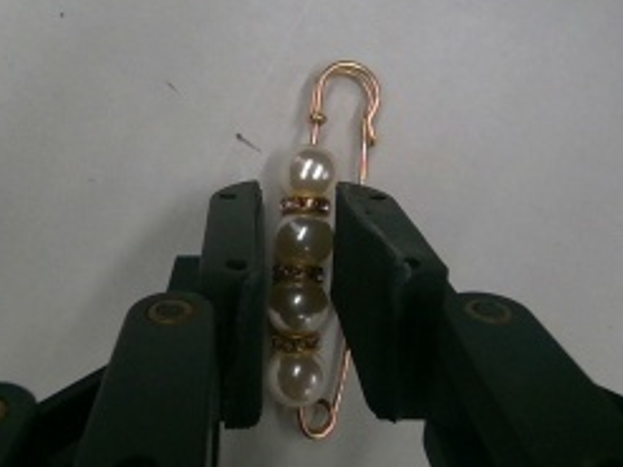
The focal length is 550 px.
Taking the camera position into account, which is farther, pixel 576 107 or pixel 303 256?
pixel 576 107

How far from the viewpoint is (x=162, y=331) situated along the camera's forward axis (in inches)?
2.61

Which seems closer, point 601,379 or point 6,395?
point 6,395

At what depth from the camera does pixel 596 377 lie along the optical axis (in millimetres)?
130

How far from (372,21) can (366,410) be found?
0.271ft

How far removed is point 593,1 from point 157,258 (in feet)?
0.391

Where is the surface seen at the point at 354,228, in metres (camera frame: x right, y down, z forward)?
(0.007, -0.001, 0.089)

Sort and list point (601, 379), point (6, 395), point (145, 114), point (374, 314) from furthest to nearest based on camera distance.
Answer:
point (601, 379) > point (145, 114) > point (374, 314) > point (6, 395)

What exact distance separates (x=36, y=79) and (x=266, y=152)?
0.046 metres

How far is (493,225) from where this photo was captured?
125 mm

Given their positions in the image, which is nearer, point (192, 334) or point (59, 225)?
point (192, 334)

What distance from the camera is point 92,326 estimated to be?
9.9 cm

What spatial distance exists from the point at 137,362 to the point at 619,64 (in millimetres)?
132

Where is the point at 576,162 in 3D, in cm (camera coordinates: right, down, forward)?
(6.1, -1.6, 13.2)

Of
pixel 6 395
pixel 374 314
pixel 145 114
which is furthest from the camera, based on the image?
pixel 145 114

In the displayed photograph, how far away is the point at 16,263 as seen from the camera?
0.096 m

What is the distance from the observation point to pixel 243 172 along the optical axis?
0.109m

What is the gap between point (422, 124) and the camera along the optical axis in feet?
0.399

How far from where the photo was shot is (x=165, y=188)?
105mm

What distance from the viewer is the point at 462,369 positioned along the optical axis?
67 millimetres

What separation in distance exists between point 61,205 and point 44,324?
2.2 centimetres

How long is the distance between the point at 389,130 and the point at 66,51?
68 mm

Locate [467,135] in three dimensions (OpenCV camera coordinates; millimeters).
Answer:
(34, -22, 124)
